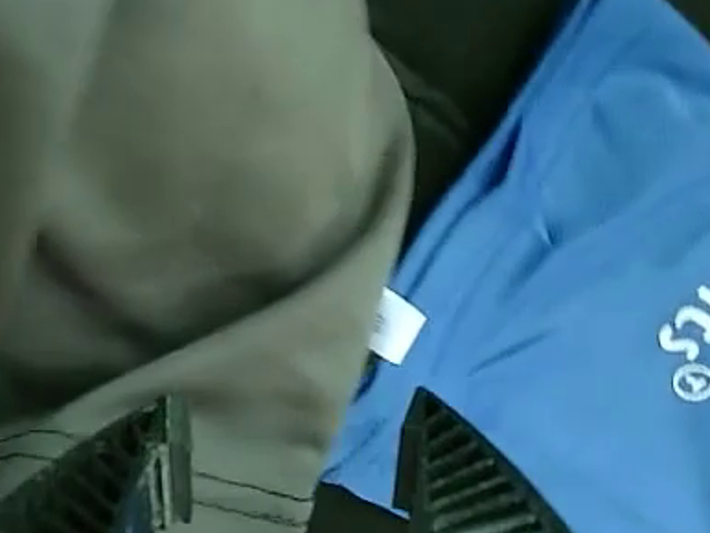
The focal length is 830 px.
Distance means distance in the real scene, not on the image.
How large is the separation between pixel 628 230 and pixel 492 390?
63mm

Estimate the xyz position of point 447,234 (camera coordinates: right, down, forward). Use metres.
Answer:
(0.028, -0.010, 0.256)

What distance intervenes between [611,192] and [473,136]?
45 mm

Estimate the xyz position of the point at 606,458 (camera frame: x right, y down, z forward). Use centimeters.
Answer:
(8.0, 6.2, 27.4)

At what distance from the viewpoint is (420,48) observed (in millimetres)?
253

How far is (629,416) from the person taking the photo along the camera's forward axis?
27.2 cm

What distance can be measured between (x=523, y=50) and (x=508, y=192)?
0.041m

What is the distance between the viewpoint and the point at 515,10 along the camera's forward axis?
0.832 ft

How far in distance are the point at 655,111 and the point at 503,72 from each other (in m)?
0.046

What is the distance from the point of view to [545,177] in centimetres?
25.9

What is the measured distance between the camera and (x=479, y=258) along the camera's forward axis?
0.847 feet

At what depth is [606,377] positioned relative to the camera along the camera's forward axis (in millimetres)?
269

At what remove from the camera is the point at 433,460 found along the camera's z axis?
0.112 meters

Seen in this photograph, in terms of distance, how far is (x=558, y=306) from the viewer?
26.5cm

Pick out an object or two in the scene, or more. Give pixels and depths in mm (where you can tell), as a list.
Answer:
- grey shirt [70, 170]
- blue shirt [606, 245]: 263 mm
